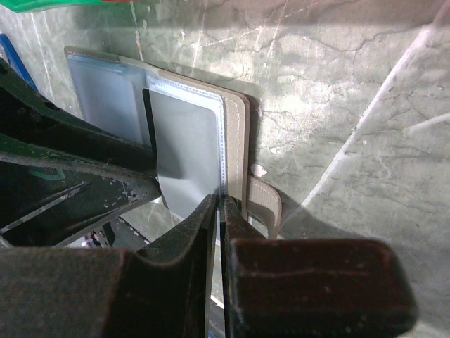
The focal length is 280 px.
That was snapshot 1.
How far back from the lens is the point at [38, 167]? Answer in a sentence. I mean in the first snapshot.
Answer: The camera is 0.146 meters from the point at [38, 167].
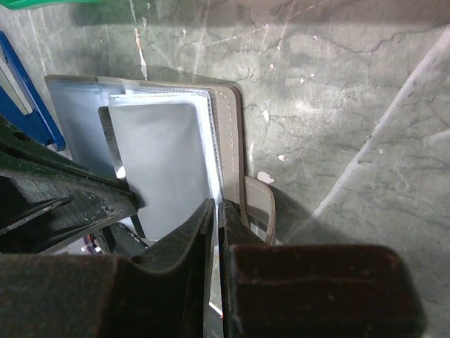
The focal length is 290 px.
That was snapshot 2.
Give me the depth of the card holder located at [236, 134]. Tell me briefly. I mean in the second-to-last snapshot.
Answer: 0.123 meters.
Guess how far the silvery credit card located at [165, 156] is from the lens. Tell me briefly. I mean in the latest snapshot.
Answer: 0.152 meters, roughly.
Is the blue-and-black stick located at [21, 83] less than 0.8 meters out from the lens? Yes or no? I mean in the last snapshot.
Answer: yes
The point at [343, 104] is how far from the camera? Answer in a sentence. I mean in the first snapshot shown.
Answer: That's 0.091 meters.
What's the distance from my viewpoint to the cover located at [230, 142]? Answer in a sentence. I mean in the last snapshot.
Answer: The camera is 0.126 meters from the cover located at [230, 142].
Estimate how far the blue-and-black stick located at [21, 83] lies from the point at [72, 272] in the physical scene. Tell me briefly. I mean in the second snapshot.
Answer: Straight line: 0.398 meters.
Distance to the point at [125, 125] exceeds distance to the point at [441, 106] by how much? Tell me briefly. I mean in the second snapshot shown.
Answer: by 0.092 meters
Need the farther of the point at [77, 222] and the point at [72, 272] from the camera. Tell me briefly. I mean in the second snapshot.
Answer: Looks like the point at [77, 222].
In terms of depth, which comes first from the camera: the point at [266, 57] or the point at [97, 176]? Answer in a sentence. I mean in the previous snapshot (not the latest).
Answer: That would be the point at [266, 57].
